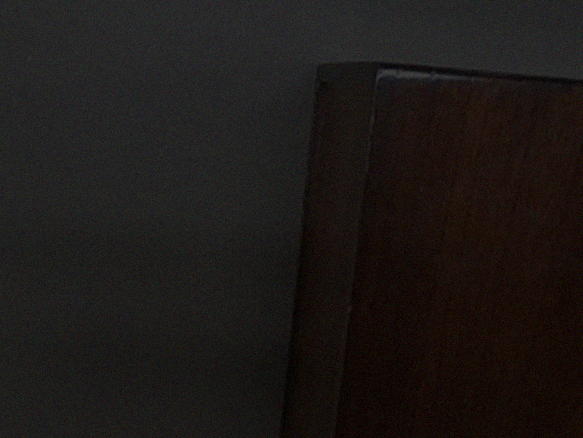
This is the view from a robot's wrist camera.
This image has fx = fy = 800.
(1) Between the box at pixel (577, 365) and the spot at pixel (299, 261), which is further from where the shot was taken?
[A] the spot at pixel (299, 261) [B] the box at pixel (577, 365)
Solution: [A]
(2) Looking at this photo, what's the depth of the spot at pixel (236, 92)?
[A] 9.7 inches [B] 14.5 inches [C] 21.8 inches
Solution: [C]
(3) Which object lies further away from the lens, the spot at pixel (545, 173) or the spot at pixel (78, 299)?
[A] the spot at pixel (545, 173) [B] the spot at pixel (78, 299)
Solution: [B]
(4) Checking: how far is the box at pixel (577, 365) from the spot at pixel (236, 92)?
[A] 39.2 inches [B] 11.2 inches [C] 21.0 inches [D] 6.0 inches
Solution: [B]
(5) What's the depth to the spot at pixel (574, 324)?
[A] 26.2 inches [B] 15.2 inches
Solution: [B]
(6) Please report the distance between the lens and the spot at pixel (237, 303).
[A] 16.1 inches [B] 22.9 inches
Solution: [B]
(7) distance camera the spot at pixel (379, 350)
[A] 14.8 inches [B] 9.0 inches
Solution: [A]
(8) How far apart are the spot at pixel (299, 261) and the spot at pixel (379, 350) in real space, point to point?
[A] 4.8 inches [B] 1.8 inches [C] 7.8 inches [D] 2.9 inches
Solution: [C]
